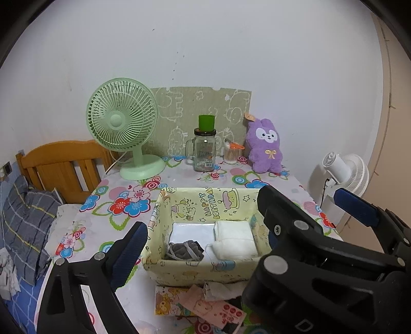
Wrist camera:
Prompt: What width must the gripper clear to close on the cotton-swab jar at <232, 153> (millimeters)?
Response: 69 mm

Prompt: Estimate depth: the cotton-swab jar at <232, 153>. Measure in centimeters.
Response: 56.8 cm

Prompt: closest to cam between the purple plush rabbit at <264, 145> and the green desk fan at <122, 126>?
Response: the green desk fan

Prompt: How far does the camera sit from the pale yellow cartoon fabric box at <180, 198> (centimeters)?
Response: 28.8 cm

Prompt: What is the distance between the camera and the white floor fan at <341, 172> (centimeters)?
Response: 53.9 cm

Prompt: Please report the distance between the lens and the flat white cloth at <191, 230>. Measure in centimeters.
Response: 30.7 cm

